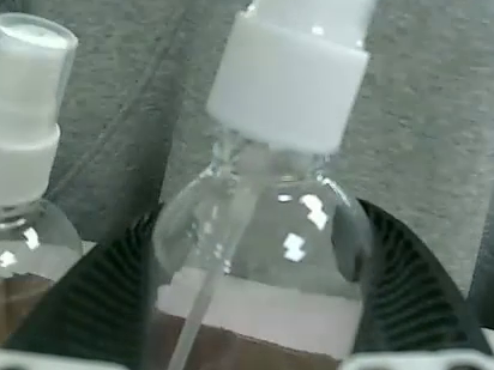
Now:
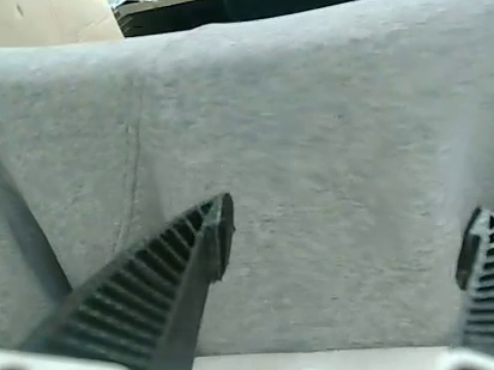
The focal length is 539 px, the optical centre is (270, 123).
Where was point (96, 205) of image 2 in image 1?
[112, 61]
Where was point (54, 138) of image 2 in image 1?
out of view
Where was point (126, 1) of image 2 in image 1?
out of view
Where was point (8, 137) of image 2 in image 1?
out of view
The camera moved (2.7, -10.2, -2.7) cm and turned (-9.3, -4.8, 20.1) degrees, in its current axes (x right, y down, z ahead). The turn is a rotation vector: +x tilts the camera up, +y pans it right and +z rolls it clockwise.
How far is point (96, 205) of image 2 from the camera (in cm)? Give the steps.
Match in image 1: (112, 61)
Lens distortion: small
Without the rotation = (112, 61) rotated by (9.3, 4.8, -20.1) degrees = (129, 25)
Shift in y = 25 − 205 = -180 px
Pixels from centre = 25 − 123 = -98 px
Depth = (focal length × move down − pixels from centre × move ahead) / shift = (539 × (-10.2) − (-98) × (-2.7)) / (-180) = (-5497.8 − 264.6) / (-180) = -5762.4 / (-180) = 32.0 cm
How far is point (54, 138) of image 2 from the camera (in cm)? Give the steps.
Match in image 1: out of view, so can't triangulate
Estimated depth ≈ 30.9 cm
